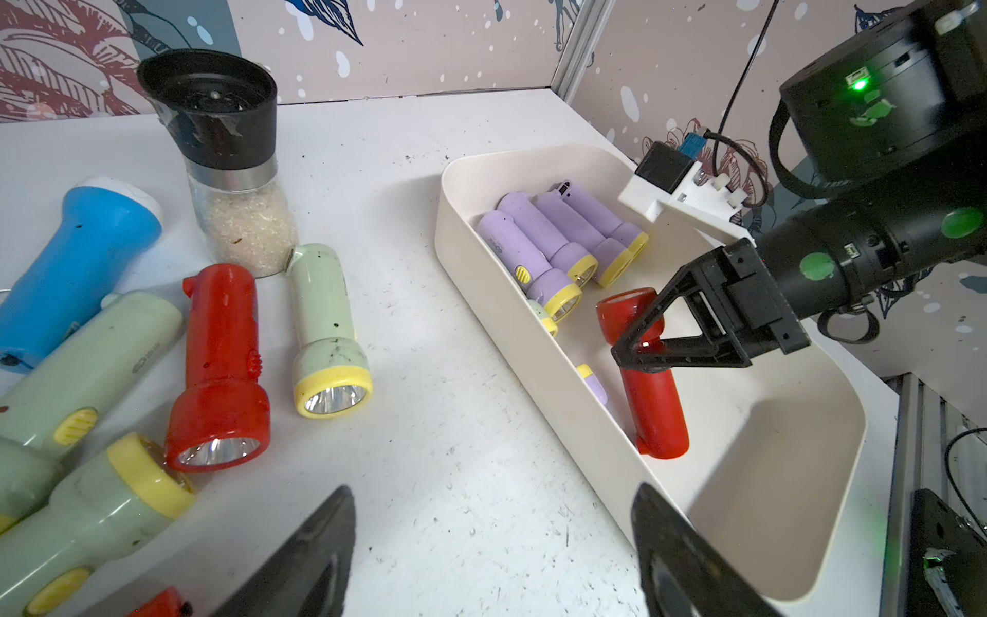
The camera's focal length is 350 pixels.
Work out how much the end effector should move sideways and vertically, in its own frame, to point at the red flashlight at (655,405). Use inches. Right by 4.7 inches; down by 3.6 inches
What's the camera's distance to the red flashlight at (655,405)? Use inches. 10.0 inches
